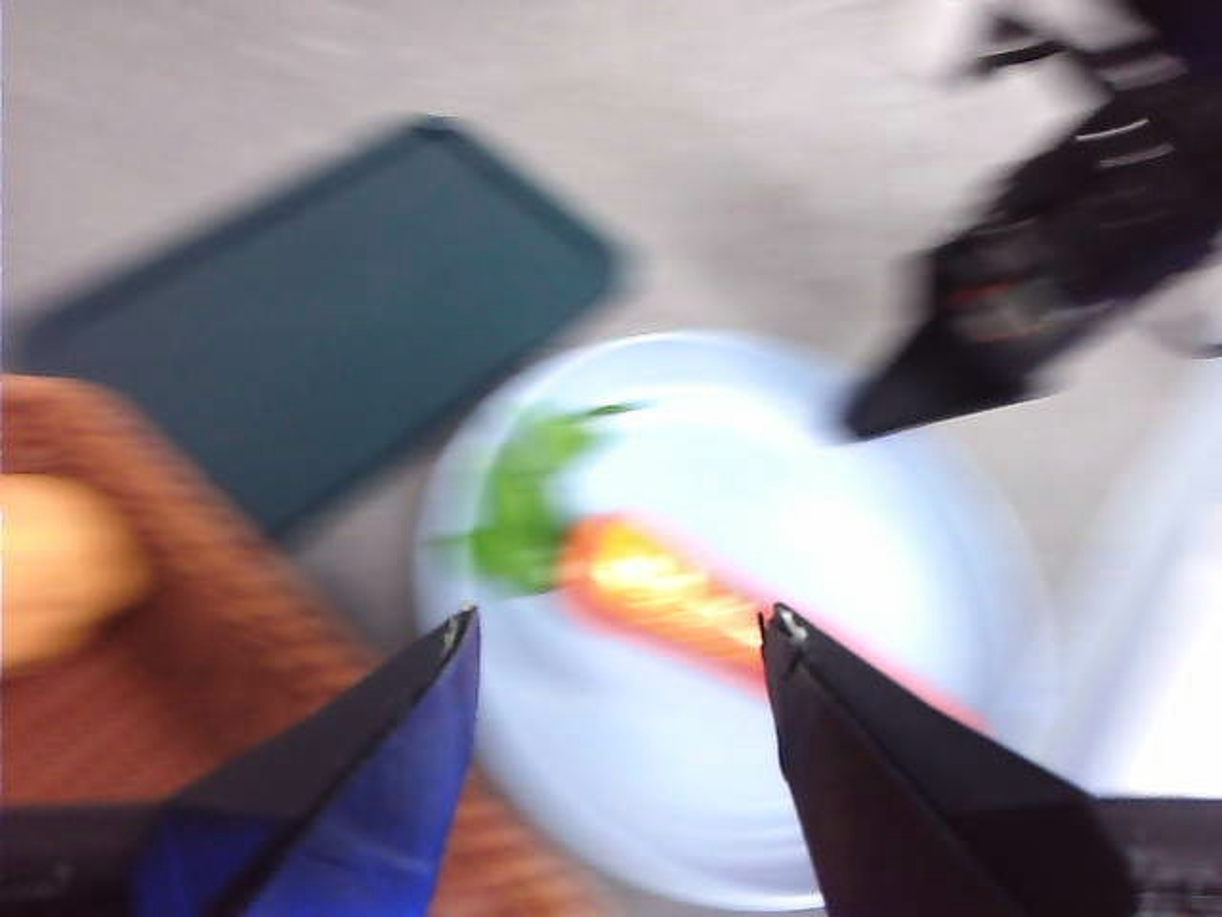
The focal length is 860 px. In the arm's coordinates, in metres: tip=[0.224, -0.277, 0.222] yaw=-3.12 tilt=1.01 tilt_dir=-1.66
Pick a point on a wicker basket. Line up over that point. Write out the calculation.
Wicker basket: pixel (235, 650)
Spot straight below the gripper: (544, 885)
Offset right in the picture ≈ -0.105 m
Offset up in the picture ≈ 0.074 m
Picture right, in the arm's axes = (cos(yaw), sin(yaw)) = (cos(-3.12), sin(-3.12)) = (-1.000, -0.022)
Picture up, in the arm's axes = (-sin(yaw), cos(yaw)) = (0.022, -1.000)
Move = offset right * picture right + offset up * picture up = -0.105 * (-1.000, -0.022) + 0.074 * (0.022, -1.000) = (0.107, -0.072) m
Goal = tip + move = (0.224, -0.277) + (0.107, -0.072) = (0.331, -0.349) m
Distance to move = sqrt(0.107^2 + (-0.072)^2) = 0.129 m
Lined up already (within 0.02 m)? 0.129 >= 0.02, so no
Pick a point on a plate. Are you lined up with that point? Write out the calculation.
Plate: pixel (638, 753)
Spot straight below the gripper: (544, 885)
Offset right in the picture ≈ 0.037 m
Offset up in the picture ≈ 0.057 m
Picture right, in the arm's axes = (cos(yaw), sin(yaw)) = (cos(-3.12), sin(-3.12)) = (-1.000, -0.022)
Picture up, in the arm's axes = (-sin(yaw), cos(yaw)) = (0.022, -1.000)
Move = offset right * picture right + offset up * picture up = 0.037 * (-1.000, -0.022) + 0.057 * (0.022, -1.000) = (-0.036, -0.058) m
Goal = tip + move = (0.224, -0.277) + (-0.036, -0.058) = (0.188, -0.335) m
Distance to move = sqrt((-0.036)^2 + (-0.058)^2) = 0.068 m
Lined up (within 0.02 m)? 0.068 >= 0.02, so no
